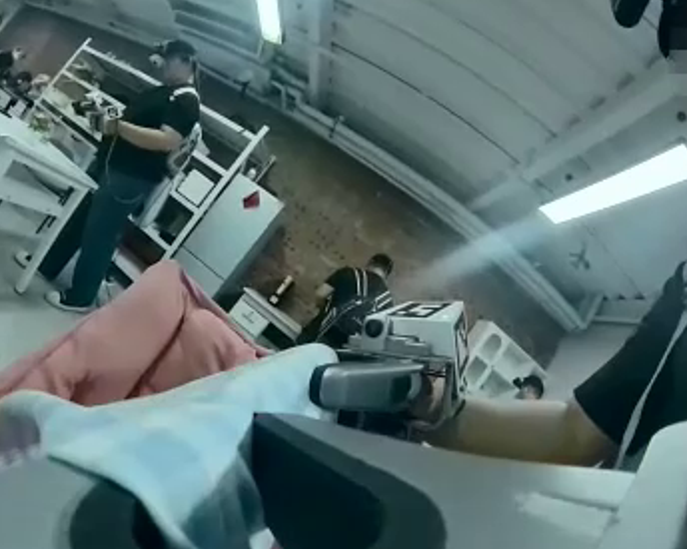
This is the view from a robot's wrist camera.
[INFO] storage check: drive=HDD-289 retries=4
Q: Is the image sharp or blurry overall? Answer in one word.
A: Blurry
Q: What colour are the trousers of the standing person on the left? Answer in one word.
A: Blue
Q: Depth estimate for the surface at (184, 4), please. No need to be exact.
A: 2.2 m
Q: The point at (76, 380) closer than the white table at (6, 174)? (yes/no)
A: yes
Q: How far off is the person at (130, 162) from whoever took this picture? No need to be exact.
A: 1.2 m
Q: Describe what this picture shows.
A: A tilted view of an indoor workspace shows people in dark shirts, white furniture, and pink and light blue fabric near a gripper in the foreground.
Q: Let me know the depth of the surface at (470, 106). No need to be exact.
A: 2.2 m
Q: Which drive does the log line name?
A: HDD-289
